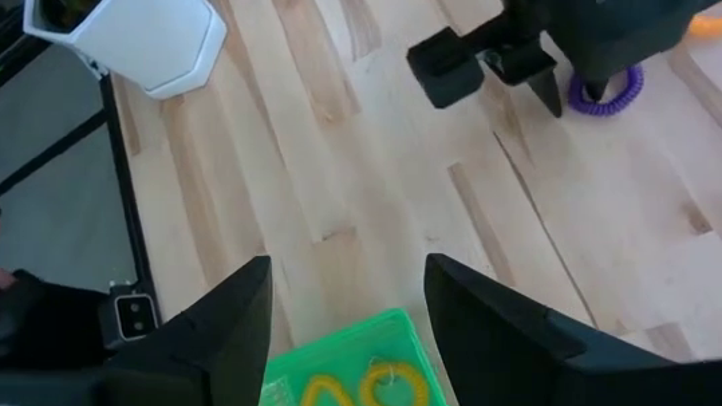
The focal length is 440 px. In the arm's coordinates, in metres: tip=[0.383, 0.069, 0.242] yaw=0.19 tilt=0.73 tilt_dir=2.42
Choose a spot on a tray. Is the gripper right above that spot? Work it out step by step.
Tray: at (355, 393)
Going straight down, the gripper lands at: (489, 288)
Error right in the picture ≈ -0.107 m
Error up in the picture ≈ -0.083 m
Picture right, in the arm's axes = (cos(yaw), sin(yaw)) = (cos(0.19), sin(0.19)) = (0.982, 0.189)
Picture up, in the arm's axes = (-sin(yaw), cos(yaw)) = (-0.189, 0.982)
Move = error right * picture right + error up * picture up = -0.107 * (0.982, 0.189) + (-0.083) * (-0.189, 0.982) = (-0.089, -0.102) m
Goal = tip + move = (0.383, 0.069) + (-0.089, -0.102) = (0.294, -0.033) m
Distance to move = sqrt((-0.089)^2 + (-0.102)^2) = 0.135 m
Lined up (within 0.02 m)? 0.135 >= 0.02, so no
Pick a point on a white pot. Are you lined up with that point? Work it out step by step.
White pot: at (143, 26)
Going straight down, the gripper lands at: (489, 288)
Error right in the picture ≈ -0.259 m
Error up in the picture ≈ 0.229 m
Picture right, in the arm's axes = (cos(yaw), sin(yaw)) = (cos(0.19), sin(0.19)) = (0.982, 0.189)
Picture up, in the arm's axes = (-sin(yaw), cos(yaw)) = (-0.189, 0.982)
Move = error right * picture right + error up * picture up = -0.259 * (0.982, 0.189) + 0.229 * (-0.189, 0.982) = (-0.298, 0.176) m
Goal = tip + move = (0.383, 0.069) + (-0.298, 0.176) = (0.085, 0.245) m
Distance to move = sqrt((-0.298)^2 + 0.176^2) = 0.346 m
Lined up (within 0.02 m)? 0.346 >= 0.02, so no
